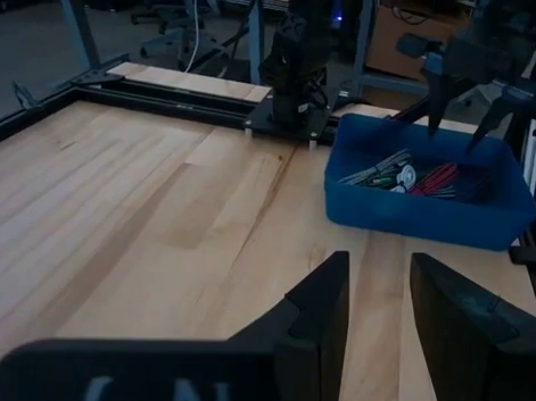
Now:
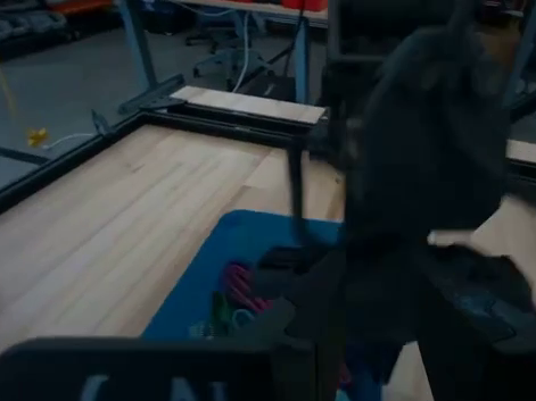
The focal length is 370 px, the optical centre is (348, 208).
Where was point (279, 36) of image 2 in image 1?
[233, 18]
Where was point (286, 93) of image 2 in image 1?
[239, 76]
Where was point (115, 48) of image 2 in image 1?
[50, 23]
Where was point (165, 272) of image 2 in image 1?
[96, 248]
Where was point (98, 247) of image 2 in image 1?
[21, 224]
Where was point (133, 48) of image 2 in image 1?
[71, 23]
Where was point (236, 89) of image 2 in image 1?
[187, 70]
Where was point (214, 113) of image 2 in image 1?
[154, 90]
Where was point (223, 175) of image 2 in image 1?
[162, 152]
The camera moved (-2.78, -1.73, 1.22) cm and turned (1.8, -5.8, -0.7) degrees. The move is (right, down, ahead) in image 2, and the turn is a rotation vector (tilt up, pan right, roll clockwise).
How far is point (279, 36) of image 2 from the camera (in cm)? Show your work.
Same point in image 1: (233, 18)
Lens distortion: small
With the camera's turn undone = (233, 18) rotated by (-1.8, 5.8, 0.7) degrees = (277, 36)
Disparity in x = 277 − 279 = -2 px, too small to triangulate
Depth by eye ≈ 369.1 cm
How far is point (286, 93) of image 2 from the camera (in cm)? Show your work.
Same point in image 1: (239, 76)
Lens distortion: small
With the camera's turn undone = (239, 76) rotated by (-1.8, 5.8, 0.7) degrees = (281, 91)
Disparity in x = 281 − 286 = -5 px, too small to triangulate
Depth by eye ≈ 268.6 cm
